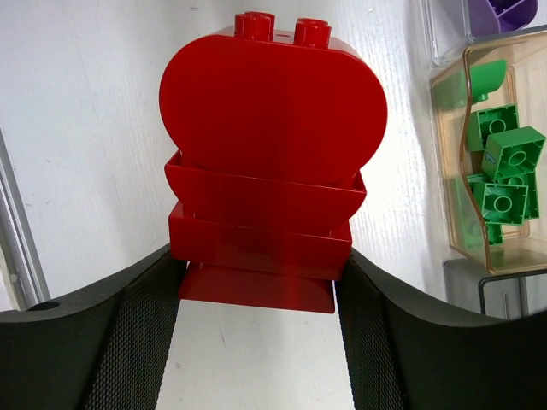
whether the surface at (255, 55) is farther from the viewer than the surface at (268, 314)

nope

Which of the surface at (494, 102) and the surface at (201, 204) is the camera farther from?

The surface at (494, 102) is further away.

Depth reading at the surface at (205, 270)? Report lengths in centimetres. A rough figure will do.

13 centimeters from the camera.

